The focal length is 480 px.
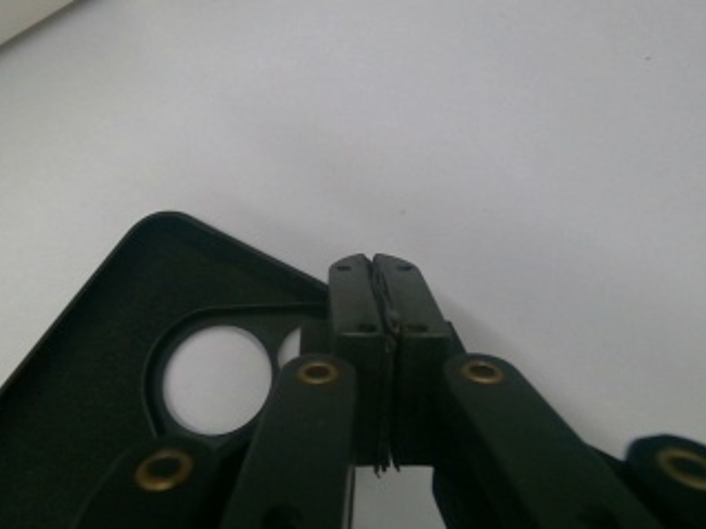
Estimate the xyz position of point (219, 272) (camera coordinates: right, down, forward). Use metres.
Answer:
(-0.039, 0.002, 0.138)

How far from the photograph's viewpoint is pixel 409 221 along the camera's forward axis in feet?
0.489

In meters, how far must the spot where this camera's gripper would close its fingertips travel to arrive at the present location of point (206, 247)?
0.056

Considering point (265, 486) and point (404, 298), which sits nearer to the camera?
point (265, 486)

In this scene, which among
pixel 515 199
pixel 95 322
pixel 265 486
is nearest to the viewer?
pixel 265 486

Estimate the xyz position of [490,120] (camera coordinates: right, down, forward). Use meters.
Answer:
(0.047, -0.050, 0.167)

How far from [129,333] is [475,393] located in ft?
0.331

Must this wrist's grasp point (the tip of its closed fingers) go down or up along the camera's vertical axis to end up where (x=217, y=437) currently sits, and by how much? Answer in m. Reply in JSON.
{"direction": "down", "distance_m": 0.036}

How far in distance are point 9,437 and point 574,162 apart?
0.600ft

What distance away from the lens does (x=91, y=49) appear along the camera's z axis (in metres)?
0.179

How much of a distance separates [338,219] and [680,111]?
0.125 m

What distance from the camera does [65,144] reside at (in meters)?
0.159

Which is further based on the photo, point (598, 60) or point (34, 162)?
point (598, 60)

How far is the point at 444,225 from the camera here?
0.149 meters

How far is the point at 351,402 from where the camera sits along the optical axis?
64mm

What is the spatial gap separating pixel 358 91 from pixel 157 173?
2.97 inches

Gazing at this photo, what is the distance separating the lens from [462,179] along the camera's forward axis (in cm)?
15.6

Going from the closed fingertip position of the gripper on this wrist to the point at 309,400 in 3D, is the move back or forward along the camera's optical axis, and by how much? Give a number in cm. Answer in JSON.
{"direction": "back", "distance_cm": 4.9}

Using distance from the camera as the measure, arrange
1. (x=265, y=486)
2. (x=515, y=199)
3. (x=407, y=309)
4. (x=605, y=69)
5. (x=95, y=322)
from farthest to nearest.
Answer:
(x=605, y=69) > (x=515, y=199) > (x=95, y=322) > (x=407, y=309) > (x=265, y=486)

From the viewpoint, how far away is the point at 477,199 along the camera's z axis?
0.502 ft

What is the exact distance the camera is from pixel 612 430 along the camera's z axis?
0.124 metres

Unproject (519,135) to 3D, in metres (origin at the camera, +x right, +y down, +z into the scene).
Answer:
(0.056, -0.044, 0.164)

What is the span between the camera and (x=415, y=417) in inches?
3.10

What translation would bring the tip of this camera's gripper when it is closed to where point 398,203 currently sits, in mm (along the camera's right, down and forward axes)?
(11, -25, 39)

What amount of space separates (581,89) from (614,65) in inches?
0.74

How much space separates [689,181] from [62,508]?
202mm
